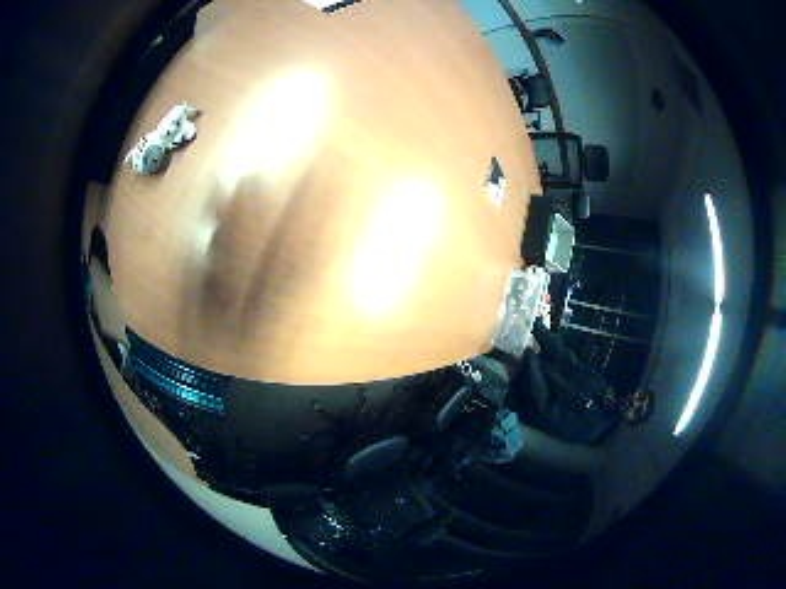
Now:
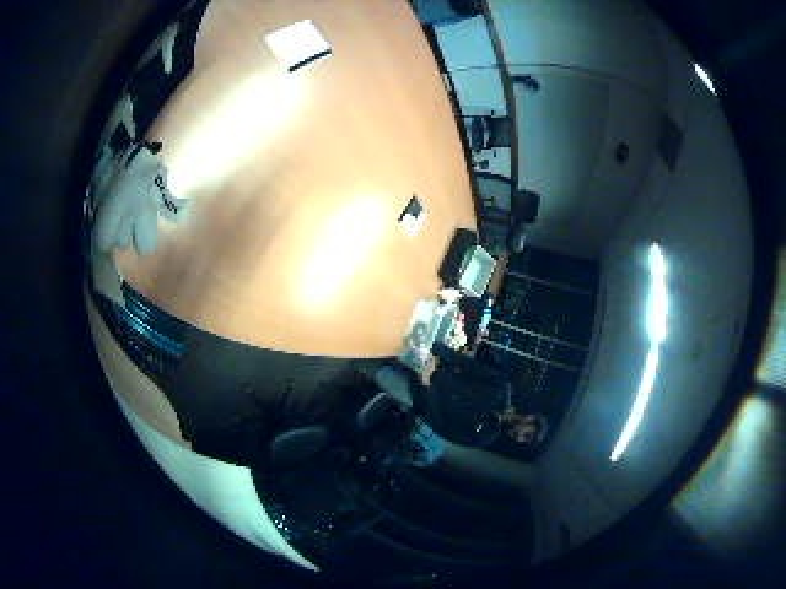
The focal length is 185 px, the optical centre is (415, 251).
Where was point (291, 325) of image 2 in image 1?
[379, 344]
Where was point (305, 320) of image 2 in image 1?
[398, 333]
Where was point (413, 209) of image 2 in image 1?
[493, 176]
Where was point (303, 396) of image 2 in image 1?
[378, 400]
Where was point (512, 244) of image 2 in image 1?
[578, 209]
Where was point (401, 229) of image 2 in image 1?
[485, 200]
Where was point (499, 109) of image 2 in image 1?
[531, 67]
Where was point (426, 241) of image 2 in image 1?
[509, 212]
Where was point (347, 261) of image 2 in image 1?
[441, 244]
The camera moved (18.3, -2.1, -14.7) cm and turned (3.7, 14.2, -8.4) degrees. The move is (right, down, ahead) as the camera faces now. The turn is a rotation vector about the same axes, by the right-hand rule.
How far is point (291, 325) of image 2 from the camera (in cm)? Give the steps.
Same point in image 1: (379, 344)
Lens distortion: too large to triangulate
Estimated depth ≈ 46.9 cm
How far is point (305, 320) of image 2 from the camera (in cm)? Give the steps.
Same point in image 1: (398, 333)
Lens distortion: too large to triangulate
Estimated depth ≈ 51.0 cm
